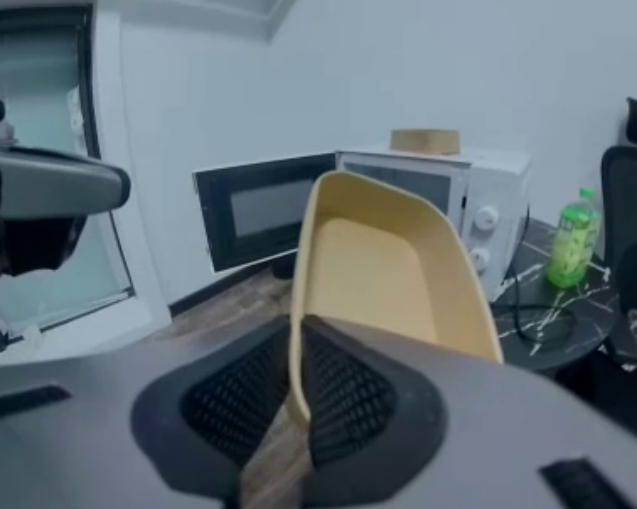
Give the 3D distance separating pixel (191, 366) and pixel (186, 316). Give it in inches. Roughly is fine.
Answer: 61 inches
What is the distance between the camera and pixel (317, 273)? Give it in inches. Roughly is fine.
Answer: 7 inches
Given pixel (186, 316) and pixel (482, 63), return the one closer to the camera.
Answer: pixel (482, 63)
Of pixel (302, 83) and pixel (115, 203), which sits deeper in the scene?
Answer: pixel (302, 83)
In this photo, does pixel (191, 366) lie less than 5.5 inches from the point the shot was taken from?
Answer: yes
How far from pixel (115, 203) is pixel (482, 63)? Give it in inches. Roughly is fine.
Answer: 46 inches
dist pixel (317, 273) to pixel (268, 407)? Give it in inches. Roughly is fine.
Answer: 3 inches
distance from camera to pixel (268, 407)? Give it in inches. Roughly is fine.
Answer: 4 inches
